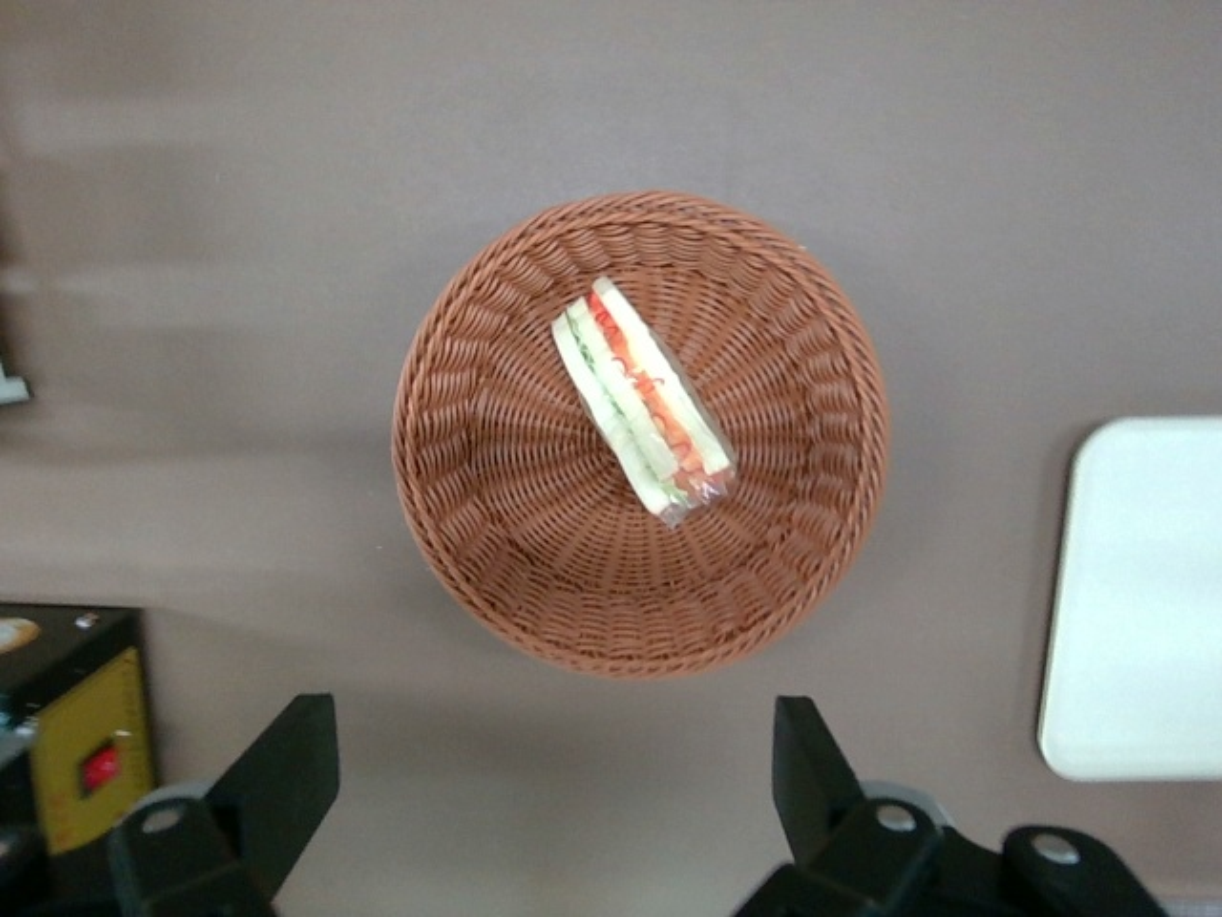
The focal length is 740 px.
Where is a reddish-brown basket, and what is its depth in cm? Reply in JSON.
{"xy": [573, 516], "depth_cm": 49.2}
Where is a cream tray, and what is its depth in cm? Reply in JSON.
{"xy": [1140, 595], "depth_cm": 51.7}
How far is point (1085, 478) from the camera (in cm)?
49.5
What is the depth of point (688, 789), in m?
0.553
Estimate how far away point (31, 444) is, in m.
0.494
